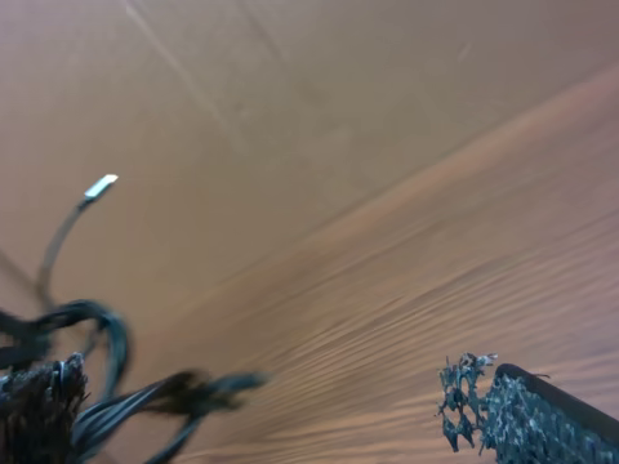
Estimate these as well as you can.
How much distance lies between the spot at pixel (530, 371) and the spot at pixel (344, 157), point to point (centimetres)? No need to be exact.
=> Roughly 42 centimetres in a straight line.
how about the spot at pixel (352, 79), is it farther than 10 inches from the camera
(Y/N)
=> Y
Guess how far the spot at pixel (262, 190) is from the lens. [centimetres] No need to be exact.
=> It's 69 centimetres away.
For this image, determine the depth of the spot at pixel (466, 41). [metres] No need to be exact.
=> The depth is 0.52 metres.
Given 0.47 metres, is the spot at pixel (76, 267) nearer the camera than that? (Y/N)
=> N
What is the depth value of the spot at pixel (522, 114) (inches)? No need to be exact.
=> Approximately 21 inches.
